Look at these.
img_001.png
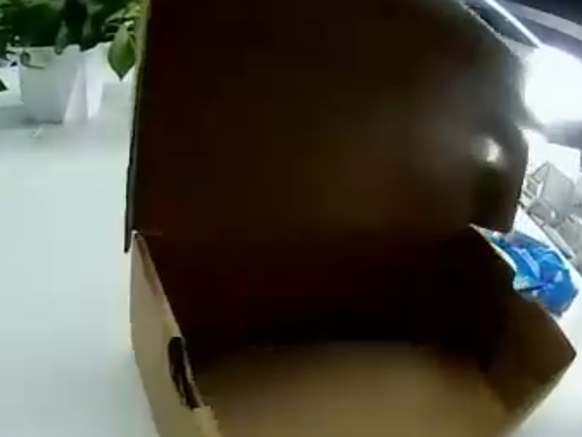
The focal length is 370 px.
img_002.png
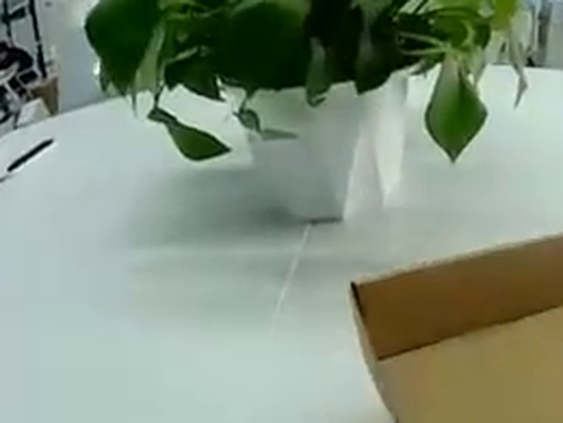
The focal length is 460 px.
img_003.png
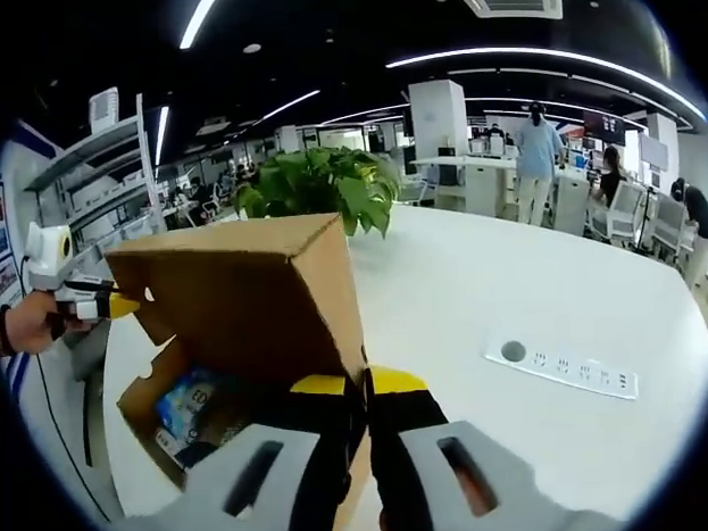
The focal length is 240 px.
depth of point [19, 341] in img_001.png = 0.174 m
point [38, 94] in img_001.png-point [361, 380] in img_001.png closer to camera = point [361, 380] in img_001.png
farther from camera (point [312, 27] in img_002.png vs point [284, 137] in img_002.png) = point [284, 137] in img_002.png
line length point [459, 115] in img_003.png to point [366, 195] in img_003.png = 5.343 m
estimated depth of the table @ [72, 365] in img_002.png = 0.321 m
